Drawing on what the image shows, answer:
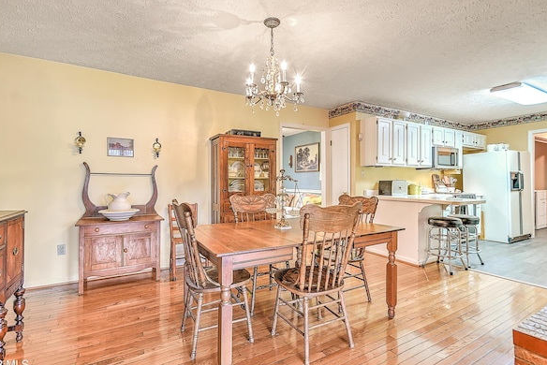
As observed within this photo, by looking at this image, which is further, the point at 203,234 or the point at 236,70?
the point at 236,70

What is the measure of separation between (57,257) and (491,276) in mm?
5041

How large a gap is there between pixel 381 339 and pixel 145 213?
2.95 metres

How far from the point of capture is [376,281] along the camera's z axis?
3239mm

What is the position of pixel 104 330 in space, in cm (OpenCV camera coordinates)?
(-131, 115, 222)

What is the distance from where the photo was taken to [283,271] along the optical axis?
219 centimetres

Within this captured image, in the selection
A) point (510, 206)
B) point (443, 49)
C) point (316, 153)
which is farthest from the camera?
point (316, 153)

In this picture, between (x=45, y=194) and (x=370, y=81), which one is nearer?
(x=45, y=194)

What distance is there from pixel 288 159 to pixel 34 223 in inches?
231

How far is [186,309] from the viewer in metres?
2.16

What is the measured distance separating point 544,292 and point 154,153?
4.64 m

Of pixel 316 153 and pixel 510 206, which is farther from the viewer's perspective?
pixel 316 153

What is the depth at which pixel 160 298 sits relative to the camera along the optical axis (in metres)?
2.83

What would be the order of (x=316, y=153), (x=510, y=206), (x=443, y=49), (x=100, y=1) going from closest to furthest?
(x=100, y=1)
(x=443, y=49)
(x=510, y=206)
(x=316, y=153)

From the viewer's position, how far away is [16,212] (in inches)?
84.9

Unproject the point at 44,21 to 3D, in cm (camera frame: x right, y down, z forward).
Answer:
(-189, -133, 238)

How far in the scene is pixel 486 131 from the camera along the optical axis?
20.5 ft

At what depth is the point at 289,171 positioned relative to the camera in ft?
26.0

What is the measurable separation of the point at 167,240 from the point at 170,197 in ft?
1.91

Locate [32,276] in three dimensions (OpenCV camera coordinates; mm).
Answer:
(-2591, 1013, 3098)

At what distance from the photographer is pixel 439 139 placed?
535 centimetres

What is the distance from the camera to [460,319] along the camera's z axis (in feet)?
7.65

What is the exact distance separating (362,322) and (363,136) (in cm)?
314
